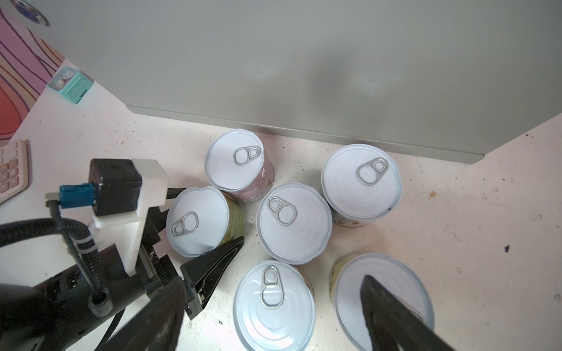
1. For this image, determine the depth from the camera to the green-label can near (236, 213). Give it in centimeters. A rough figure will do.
23 cm
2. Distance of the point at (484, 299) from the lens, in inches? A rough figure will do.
8 in
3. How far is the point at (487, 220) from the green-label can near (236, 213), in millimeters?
278 mm
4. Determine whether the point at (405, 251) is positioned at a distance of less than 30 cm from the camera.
Yes
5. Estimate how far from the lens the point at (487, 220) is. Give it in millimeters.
214 mm
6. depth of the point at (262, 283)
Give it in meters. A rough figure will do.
0.18 m
